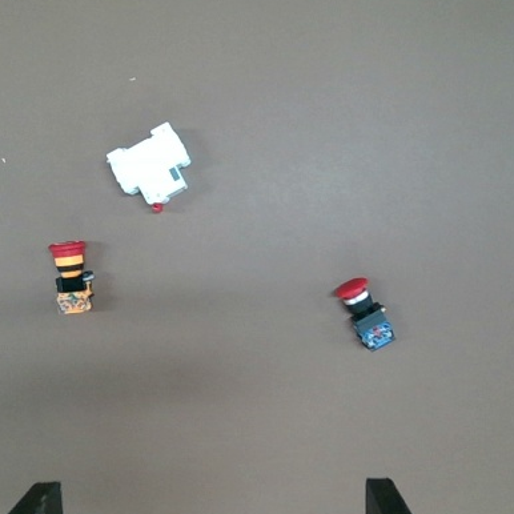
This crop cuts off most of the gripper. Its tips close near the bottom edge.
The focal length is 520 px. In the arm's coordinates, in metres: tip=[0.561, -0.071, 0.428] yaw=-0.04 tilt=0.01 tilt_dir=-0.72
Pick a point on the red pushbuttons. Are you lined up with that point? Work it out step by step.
Red pushbuttons: pixel (364, 312)
Going straight down, the gripper lands at: (232, 308)
Error right in the image ~ 0.146 m
Error up in the image ~ -0.003 m
Image right, in the arm's axes = (cos(yaw), sin(yaw)) = (cos(-0.04), sin(-0.04)) = (0.999, -0.040)
Image up, in the arm's axes = (-sin(yaw), cos(yaw)) = (0.040, 0.999)
Move = error right * image right + error up * image up = 0.146 * (0.999, -0.040) + (-0.003) * (0.040, 0.999) = (0.146, -0.009) m
Target = tip + move = (0.561, -0.071) + (0.146, -0.009) = (0.707, -0.080) m
Length of the move = sqrt(0.146**2 + (-0.009)**2) = 0.146 m
Lined up (within 0.02 m)? 0.146 >= 0.02, so no
